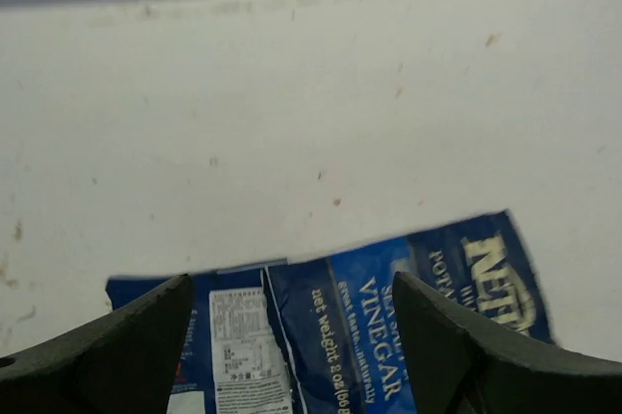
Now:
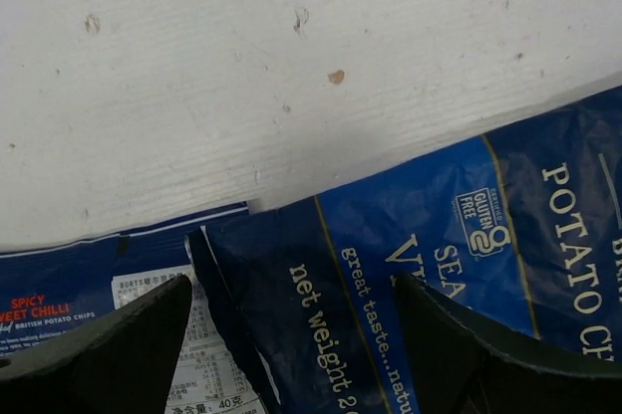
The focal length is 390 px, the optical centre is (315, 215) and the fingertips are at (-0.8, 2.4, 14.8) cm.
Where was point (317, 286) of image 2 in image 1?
[325, 301]
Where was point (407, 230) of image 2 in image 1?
[370, 275]
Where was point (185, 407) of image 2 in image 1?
[239, 374]
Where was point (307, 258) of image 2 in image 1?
[321, 286]
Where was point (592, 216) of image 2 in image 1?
[453, 275]
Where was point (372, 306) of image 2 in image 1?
[353, 315]
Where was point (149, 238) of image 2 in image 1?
[228, 274]
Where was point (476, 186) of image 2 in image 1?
[402, 257]
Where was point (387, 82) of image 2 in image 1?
[361, 207]
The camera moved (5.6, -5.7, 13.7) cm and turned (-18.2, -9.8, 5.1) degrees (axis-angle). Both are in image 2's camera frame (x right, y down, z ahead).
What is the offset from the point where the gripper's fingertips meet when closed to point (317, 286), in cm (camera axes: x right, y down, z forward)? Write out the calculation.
Match in image 1: (325, 301)
Lens distortion: small
With the camera's turn undone = (325, 301) rotated by (18.2, 9.8, -5.1) degrees = (395, 172)
Disparity in y = 172 - 286 = -114 px
Pixels from centre = 172 - 215 = -43 px
Depth = (focal length * move down - pixels from centre * move ahead) / disparity = (390 * (-5.7) - (-43) * 13.7) / (-114) = (-2223 - (-589.1)) / (-114) = -1633.9 / (-114) = 14.3 cm
Right of the camera = (x - centre x) * depth / focal length = (317 - 315) * 14.3 / 390 = 0.1 cm
Down from the camera = (y - centre y) * depth / focal length = (286 - 215) * 14.3 / 390 = 2.6 cm
From the fingertips = (right, down, depth) - fingertips = (0.1, 2.6, 14.3) - (-0.8, 2.4, 14.8) = (0.9, 0.2, -0.5) cm
Between the fingers? yes
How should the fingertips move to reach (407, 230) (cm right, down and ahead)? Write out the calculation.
Match in image 1: (370, 275)
Lens distortion: small
With the camera's turn undone = (370, 275) rotated by (18.2, 9.8, -5.1) degrees = (441, 141)
Disparity in y = 141 - 230 = -89 px
Pixels from centre = 141 - 215 = -74 px
Depth = (focal length * move down - pixels from centre * move ahead) / disparity = (390 * (-5.7) - (-74) * 13.7) / (-89) = (-2223 - (-1013.8)) / (-89) = -1209.2 / (-89) = 13.6 cm
Right of the camera = (x - centre x) * depth / focal length = (407 - 315) * 13.6 / 390 = 3.2 cm
Down from the camera = (y - centre y) * depth / focal length = (230 - 215) * 13.6 / 390 = 0.5 cm
From the fingertips = (right, down, depth) - fingertips = (3.2, 0.5, 13.6) - (-0.8, 2.4, 14.8) = (4.0, -1.9, -1.2) cm
Between the fingers? no
